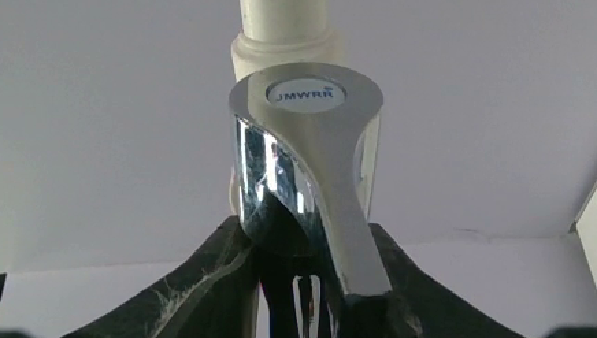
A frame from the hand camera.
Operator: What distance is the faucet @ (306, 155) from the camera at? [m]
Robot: 0.112 meters
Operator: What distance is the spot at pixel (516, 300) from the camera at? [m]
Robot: 0.904 meters
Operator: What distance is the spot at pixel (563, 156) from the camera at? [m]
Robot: 0.784 meters
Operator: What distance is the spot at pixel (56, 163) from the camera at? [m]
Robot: 0.762 meters
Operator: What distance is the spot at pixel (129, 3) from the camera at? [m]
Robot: 0.573 meters
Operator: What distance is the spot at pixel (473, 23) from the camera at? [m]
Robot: 0.598 meters
